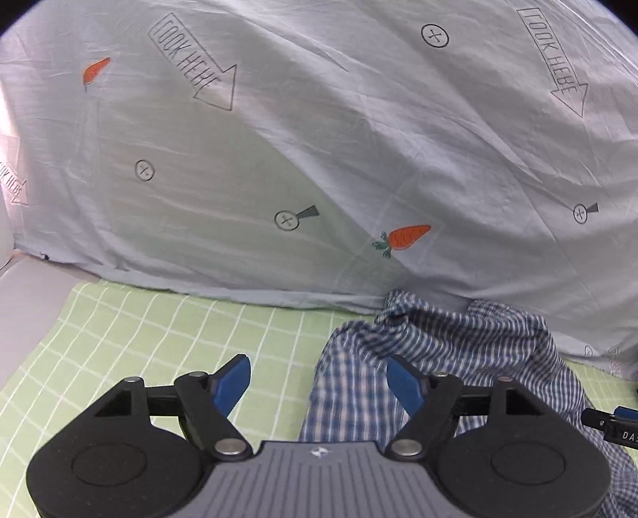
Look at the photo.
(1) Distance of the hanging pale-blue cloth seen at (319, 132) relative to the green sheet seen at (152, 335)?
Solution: Roughly 11.3 inches.
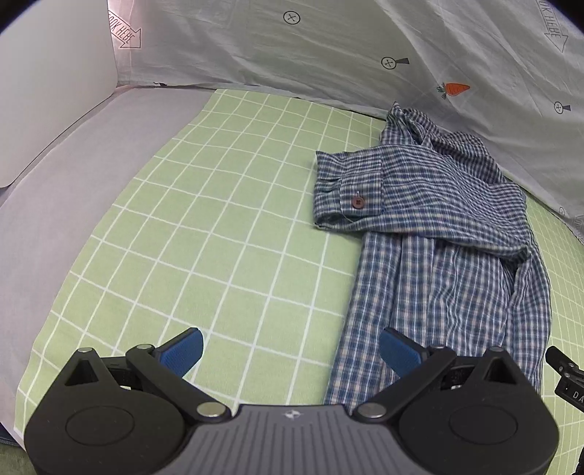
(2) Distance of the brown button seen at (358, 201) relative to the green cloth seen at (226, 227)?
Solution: Roughly 5.4 inches.
